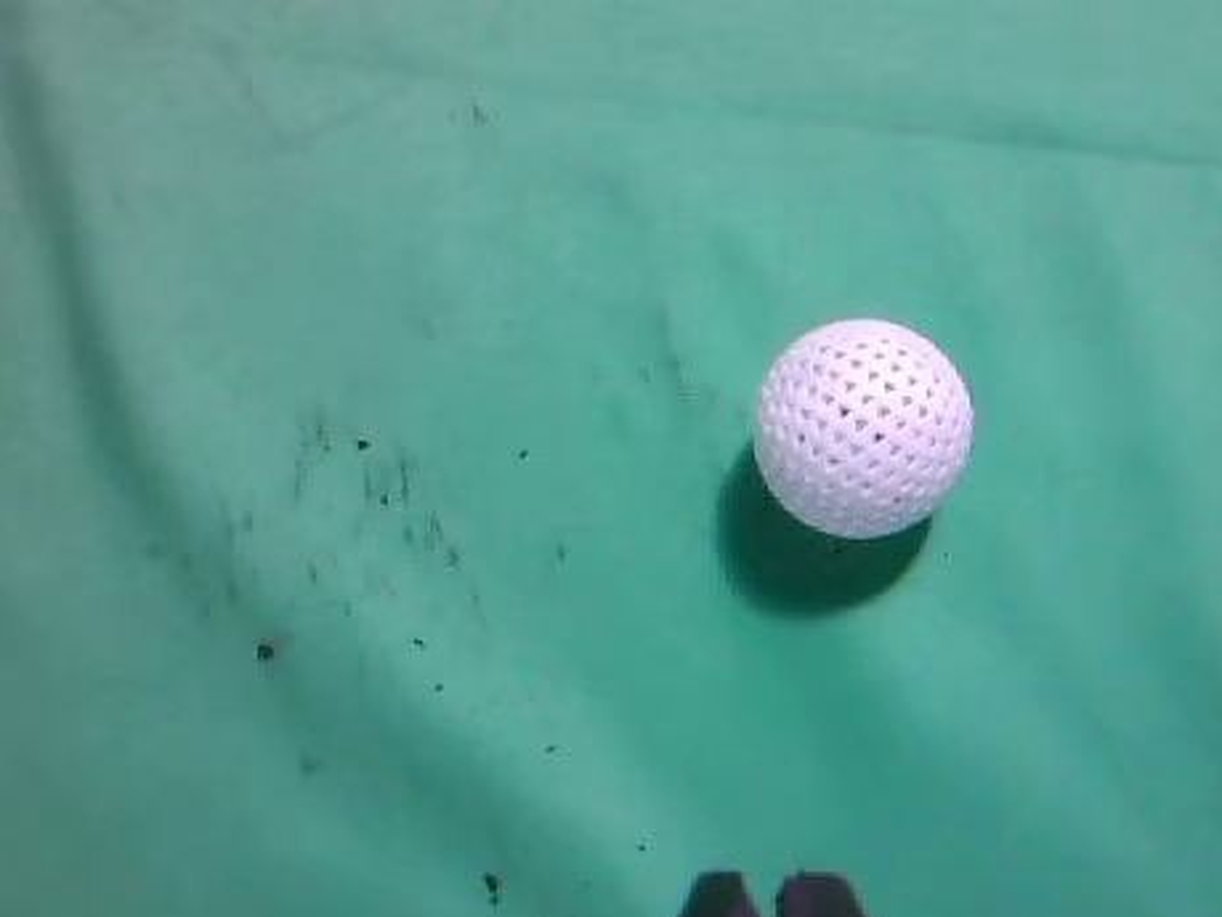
The white dimpled ball seen at 864,413 width?
Answer: ~0.039 m
The white dimpled ball seen at 864,413 is how far from the camera?
Answer: ~0.226 m
